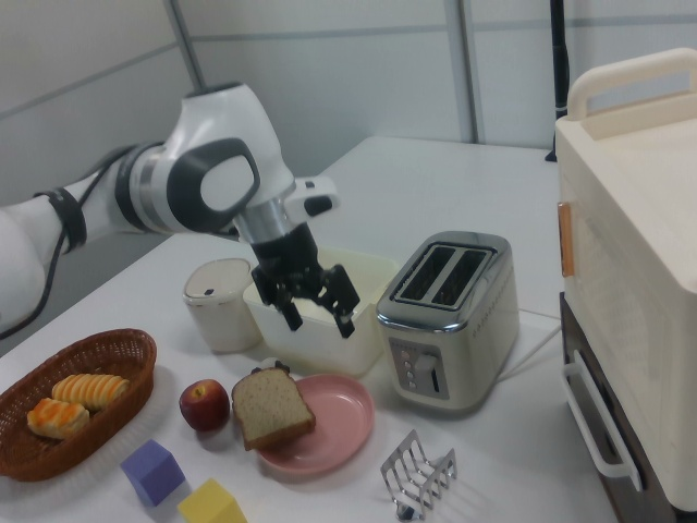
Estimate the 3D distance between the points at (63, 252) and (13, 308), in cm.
16.3
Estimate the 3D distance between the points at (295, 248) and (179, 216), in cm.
16.9
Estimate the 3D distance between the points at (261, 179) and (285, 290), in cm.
16.8
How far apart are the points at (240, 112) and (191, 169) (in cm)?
9.3
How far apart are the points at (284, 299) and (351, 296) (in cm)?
9.7
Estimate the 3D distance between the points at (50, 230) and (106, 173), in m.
0.093
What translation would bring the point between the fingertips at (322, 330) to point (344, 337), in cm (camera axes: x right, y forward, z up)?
2.9, -3.8, -0.4
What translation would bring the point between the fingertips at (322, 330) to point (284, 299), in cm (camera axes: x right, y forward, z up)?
-4.9, -2.1, 4.4
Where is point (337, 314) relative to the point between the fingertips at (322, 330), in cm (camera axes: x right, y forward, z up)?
2.0, -6.1, 2.7
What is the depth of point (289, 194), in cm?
76.1
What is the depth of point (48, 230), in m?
0.651
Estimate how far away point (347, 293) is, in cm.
82.2
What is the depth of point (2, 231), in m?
0.521
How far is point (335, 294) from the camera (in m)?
0.803
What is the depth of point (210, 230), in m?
0.687
